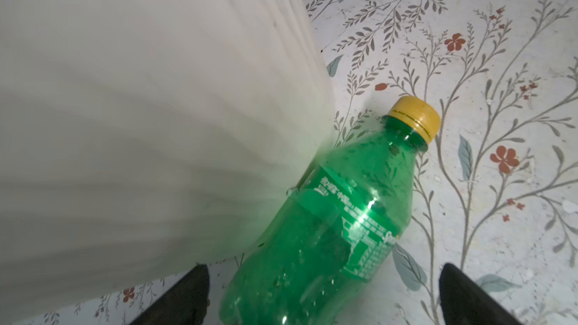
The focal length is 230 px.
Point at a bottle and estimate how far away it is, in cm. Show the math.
Pixel: (344, 219)
Endpoints: (288, 197), (382, 262)
Apparent size = sqrt((382 - 288)^2 + (262 - 197)^2) = 114 px
True size ≈ 5.9 cm
Distance from the camera = focal length * true size / apparent size = 230 * 5.9 / 114 = 11.9 cm
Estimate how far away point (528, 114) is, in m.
0.15
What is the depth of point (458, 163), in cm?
15.7
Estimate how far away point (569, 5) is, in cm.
16.4
